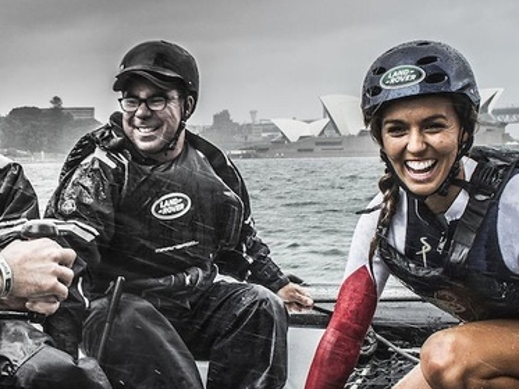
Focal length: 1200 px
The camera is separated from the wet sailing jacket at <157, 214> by 2.9 m.
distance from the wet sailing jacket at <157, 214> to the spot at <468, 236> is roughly 1.0 m
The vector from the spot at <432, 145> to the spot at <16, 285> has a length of 0.7 m.
